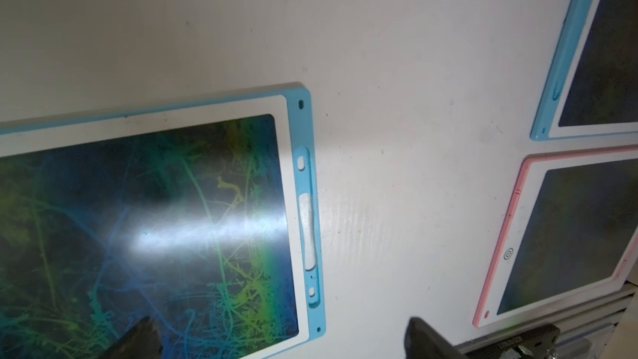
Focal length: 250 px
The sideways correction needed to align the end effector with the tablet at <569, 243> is 335 mm to the right.
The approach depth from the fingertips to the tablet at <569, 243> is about 171 mm.
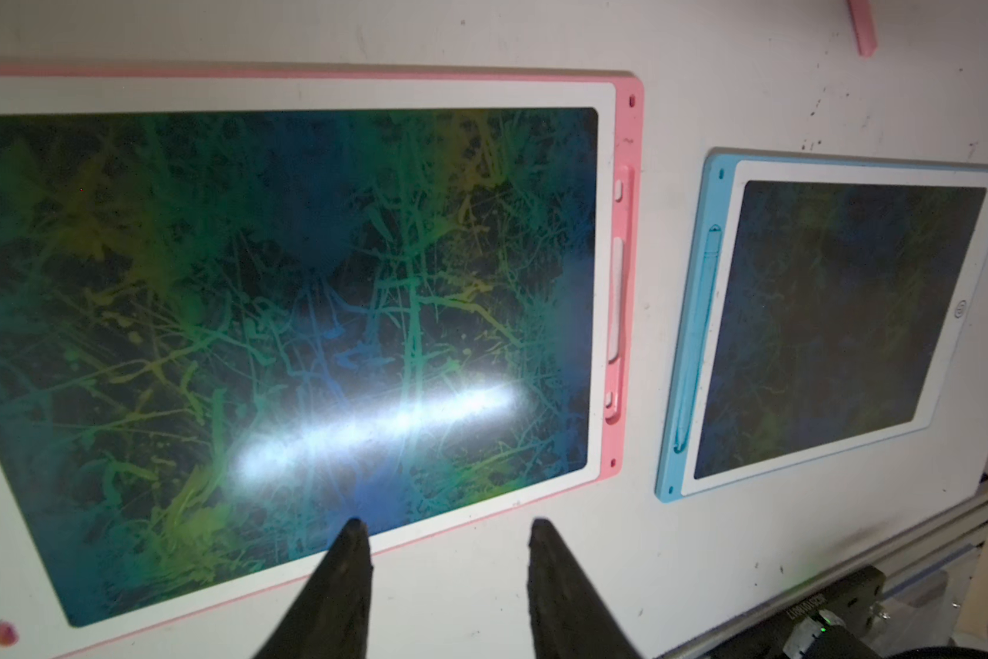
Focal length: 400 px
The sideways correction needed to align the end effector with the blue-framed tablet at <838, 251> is 238 mm to the right.
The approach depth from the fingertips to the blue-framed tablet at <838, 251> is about 170 mm.
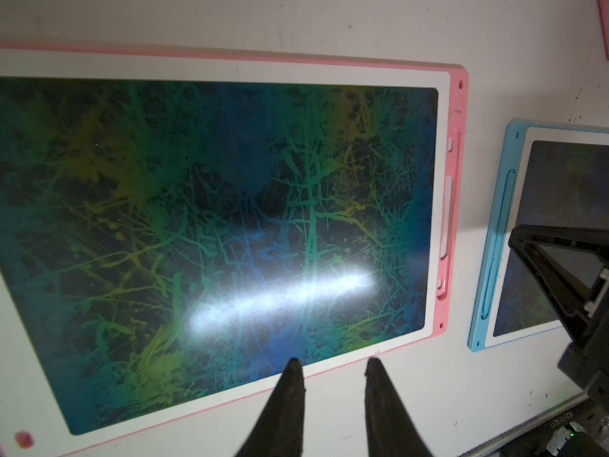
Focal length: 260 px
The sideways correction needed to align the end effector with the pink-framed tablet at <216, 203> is 64 mm to the left.
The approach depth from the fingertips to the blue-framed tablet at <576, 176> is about 161 mm.
